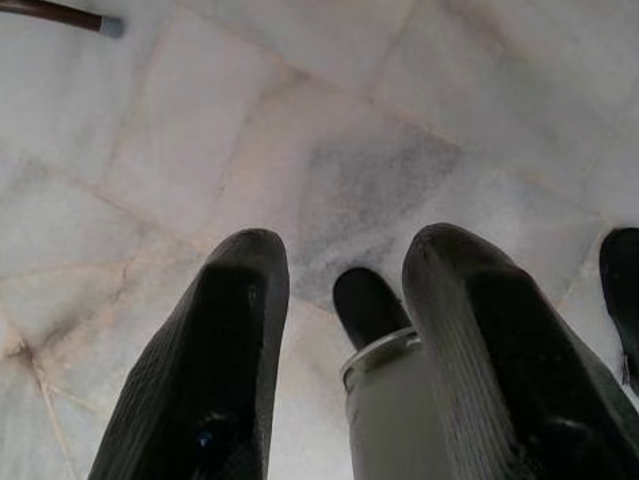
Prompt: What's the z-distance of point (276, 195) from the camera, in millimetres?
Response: Point (276, 195) sits about 681 millimetres away.

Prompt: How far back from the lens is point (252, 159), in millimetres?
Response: Depth: 683 millimetres.

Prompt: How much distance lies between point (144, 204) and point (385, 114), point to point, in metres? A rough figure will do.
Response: That's roughly 0.32 metres.

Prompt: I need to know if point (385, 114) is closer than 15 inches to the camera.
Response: no

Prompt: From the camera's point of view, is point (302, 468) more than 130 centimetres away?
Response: no

